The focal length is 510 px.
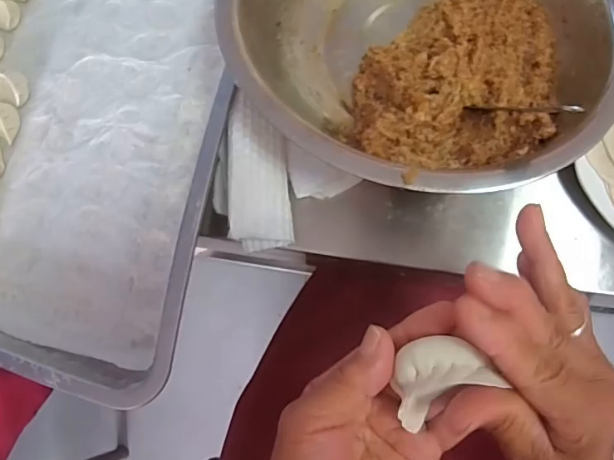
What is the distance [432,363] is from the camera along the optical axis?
21.3 cm

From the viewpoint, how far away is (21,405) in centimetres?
52.9

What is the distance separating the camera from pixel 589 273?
0.378m

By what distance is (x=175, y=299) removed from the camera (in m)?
0.308

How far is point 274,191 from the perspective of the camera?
34.6 cm

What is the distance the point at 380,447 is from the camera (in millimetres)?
246

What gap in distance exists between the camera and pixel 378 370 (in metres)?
0.226

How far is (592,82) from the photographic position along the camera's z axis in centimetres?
30.0
